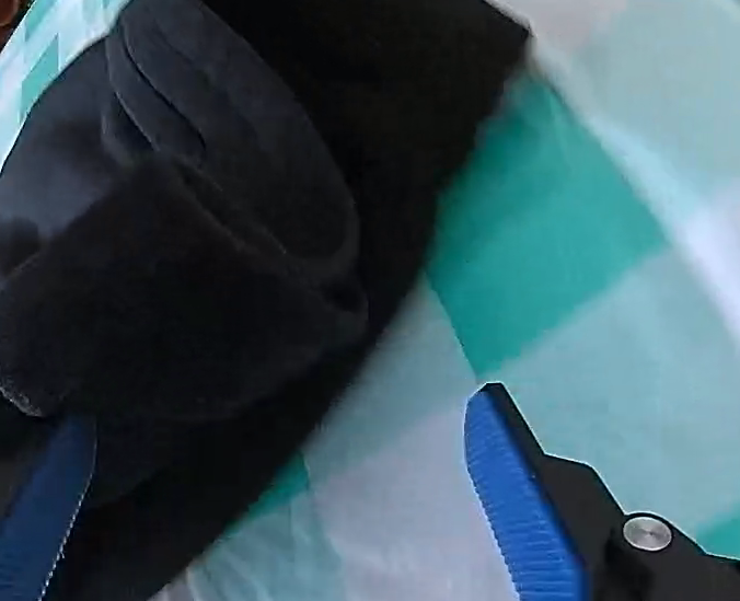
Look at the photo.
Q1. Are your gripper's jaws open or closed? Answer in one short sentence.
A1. The gripper's jaws are open.

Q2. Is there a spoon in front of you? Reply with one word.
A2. No

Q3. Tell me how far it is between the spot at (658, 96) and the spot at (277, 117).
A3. 9.5cm

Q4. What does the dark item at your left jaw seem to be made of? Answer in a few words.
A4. Soft black fabric

